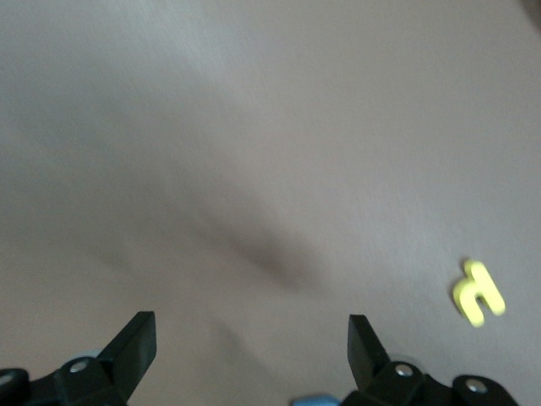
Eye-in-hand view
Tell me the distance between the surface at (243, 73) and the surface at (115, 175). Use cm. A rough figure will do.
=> 10
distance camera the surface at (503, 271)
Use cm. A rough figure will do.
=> 20
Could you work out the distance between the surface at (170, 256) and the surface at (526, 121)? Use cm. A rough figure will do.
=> 23
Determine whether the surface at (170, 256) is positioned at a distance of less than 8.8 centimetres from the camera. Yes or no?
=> No.
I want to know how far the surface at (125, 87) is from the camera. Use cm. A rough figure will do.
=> 19
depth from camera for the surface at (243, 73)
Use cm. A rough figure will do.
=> 19
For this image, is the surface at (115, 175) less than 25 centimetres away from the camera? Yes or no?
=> Yes.
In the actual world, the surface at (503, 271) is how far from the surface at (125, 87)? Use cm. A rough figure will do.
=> 25
